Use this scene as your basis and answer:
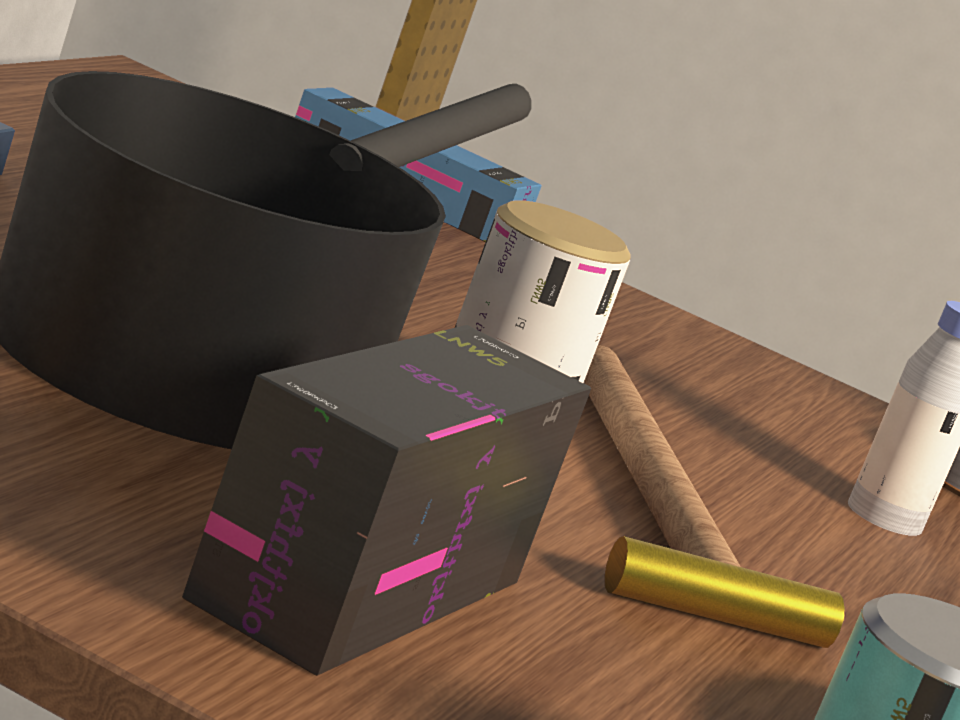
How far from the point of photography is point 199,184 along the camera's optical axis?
1.268 metres

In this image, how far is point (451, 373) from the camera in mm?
1006

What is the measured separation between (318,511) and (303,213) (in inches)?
14.76

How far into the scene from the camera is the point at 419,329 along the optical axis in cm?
139.2

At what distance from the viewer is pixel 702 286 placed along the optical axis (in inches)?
169.24

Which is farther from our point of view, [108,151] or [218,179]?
[218,179]

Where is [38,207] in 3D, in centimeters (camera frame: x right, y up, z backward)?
(-20.4, 7.0, -112.0)

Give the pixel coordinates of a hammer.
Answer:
[692, 535]

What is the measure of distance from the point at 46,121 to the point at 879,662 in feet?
1.584

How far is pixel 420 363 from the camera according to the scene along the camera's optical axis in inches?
39.53

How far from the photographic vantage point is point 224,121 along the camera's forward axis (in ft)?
4.131

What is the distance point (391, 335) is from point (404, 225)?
0.086m

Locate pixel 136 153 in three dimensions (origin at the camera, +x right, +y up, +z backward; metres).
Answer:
(-0.176, 0.106, -1.247)

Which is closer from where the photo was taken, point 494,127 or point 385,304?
point 385,304

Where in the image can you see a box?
(382, 492)

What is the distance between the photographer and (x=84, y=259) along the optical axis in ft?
3.603

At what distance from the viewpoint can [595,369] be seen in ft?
4.480

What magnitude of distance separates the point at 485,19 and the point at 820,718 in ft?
11.709

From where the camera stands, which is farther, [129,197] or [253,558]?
[129,197]
